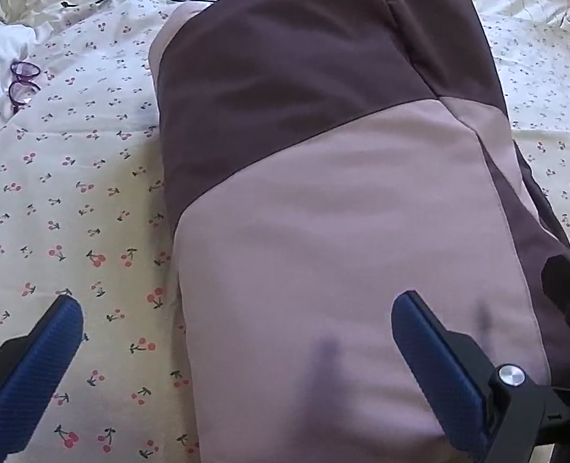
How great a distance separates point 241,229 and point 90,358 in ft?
0.538

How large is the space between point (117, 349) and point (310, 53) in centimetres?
24.3

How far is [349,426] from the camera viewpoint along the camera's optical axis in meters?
0.145

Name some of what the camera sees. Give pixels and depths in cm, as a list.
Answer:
- jacket (334, 181): 18.4 cm
- bed (19, 211): 30.0 cm

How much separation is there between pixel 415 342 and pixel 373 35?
0.626 feet

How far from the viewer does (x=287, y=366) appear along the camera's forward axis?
0.158 meters

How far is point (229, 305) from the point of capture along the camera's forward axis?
17.5 cm

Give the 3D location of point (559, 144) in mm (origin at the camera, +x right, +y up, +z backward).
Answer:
(404, 110, -436)

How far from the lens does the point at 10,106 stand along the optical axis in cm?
38.3

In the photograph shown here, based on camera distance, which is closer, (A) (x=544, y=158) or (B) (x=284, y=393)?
(B) (x=284, y=393)

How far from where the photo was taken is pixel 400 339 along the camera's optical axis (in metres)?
0.115

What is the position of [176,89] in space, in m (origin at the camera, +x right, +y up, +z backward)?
(-0.076, 0.101, -0.249)

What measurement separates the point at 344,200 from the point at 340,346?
2.67 inches

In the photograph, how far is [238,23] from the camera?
8.91 inches

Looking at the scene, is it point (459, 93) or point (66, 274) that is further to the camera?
point (66, 274)

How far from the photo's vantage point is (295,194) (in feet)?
0.603

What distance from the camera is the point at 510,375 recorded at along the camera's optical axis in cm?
7.3

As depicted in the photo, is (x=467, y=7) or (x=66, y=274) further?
(x=66, y=274)
